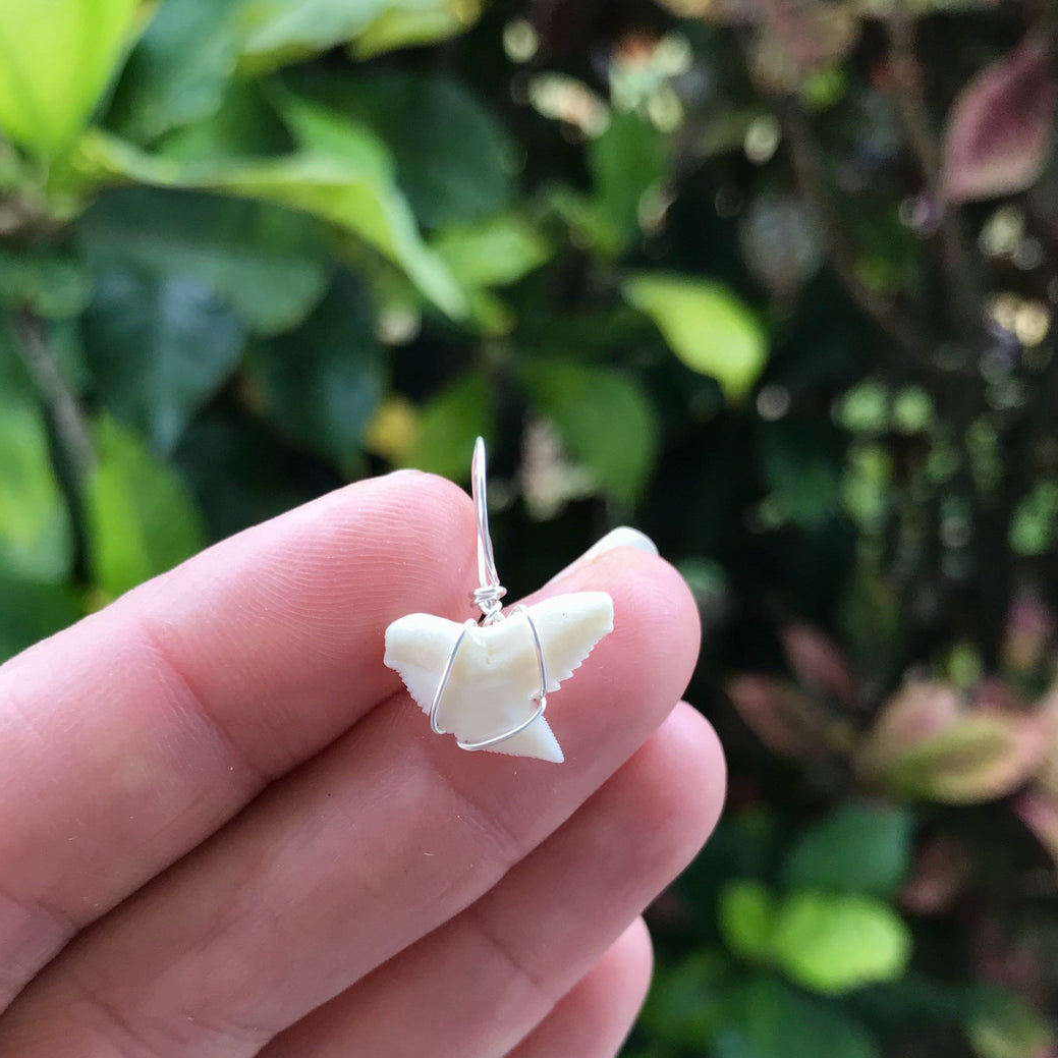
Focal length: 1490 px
- camera to the shark tooth pendant located at (495, 656) distance pls
(Unit: centimeters) No need to be exact. Reply in plain English.
- About 11 cm from the camera.
- Along the viewing direction, how far away is the silver wire wrap located at (489, 613)? (Unit: centimeters) No need to be exact. Reply in plain English.
- Its depth is about 12 cm.
